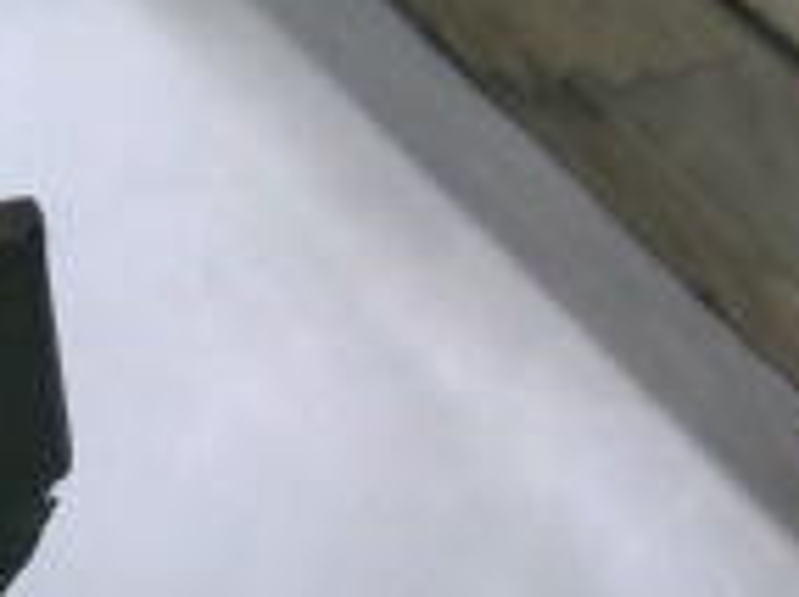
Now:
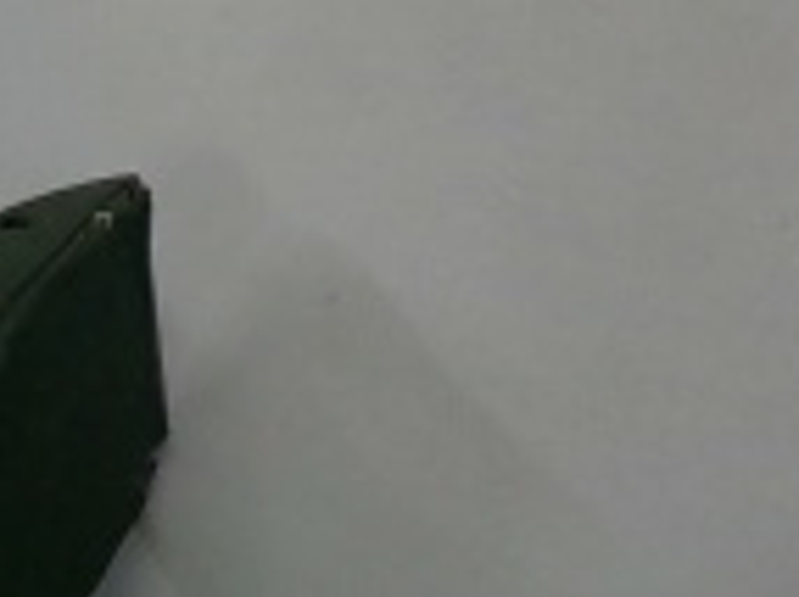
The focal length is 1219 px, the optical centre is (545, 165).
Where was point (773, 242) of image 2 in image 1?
out of view
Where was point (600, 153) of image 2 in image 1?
out of view
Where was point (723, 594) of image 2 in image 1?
out of view
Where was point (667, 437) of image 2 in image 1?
out of view
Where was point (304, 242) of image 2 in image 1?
out of view
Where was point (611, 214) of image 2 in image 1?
out of view
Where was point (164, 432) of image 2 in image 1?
on the gripper
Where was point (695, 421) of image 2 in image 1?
out of view
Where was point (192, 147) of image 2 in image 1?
out of view
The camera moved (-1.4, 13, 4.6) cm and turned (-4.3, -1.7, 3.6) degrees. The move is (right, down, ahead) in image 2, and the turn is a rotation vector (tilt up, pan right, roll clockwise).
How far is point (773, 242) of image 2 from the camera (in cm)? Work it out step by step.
Match in image 1: out of view, so can't triangulate
Estimated depth ≈ 10.8 cm
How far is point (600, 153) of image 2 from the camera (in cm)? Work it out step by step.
Match in image 1: out of view, so can't triangulate
Estimated depth ≈ 11.2 cm
